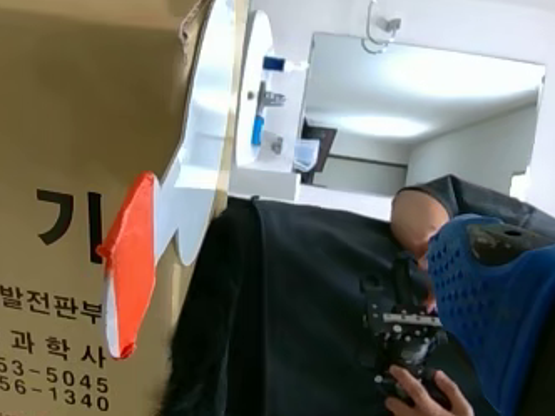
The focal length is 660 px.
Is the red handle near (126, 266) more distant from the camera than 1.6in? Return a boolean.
true
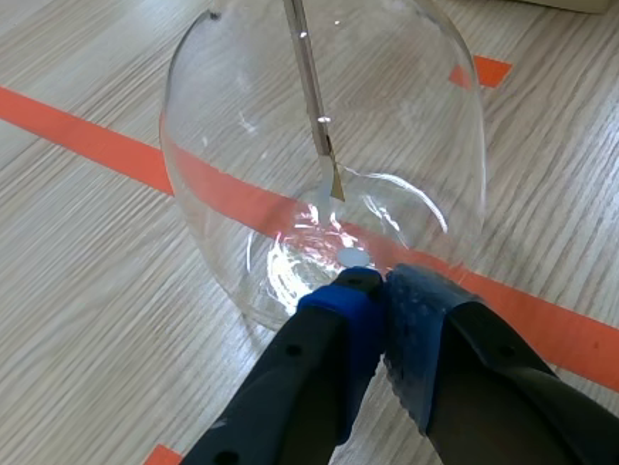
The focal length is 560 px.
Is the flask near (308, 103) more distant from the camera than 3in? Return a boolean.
true
